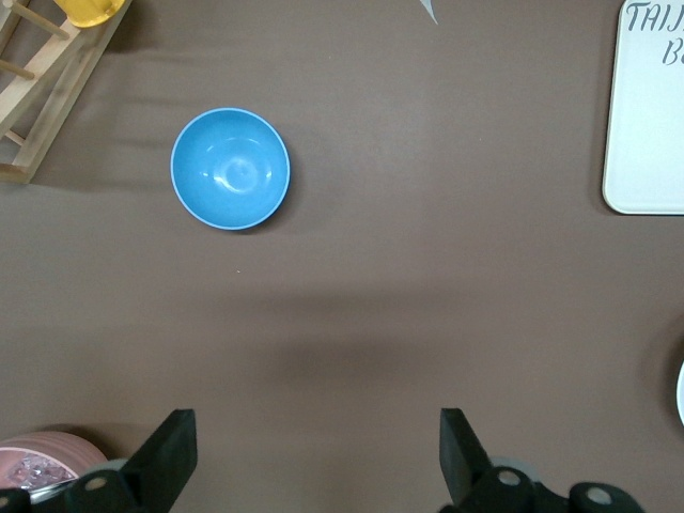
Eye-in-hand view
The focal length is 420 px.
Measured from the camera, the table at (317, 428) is 562 millimeters away.
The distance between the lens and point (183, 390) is 555 millimeters.
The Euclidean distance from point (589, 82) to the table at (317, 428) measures 559 millimeters.
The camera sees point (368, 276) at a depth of 533 millimeters.
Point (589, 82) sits 499 millimeters from the camera.
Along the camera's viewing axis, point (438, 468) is 569 millimeters out.
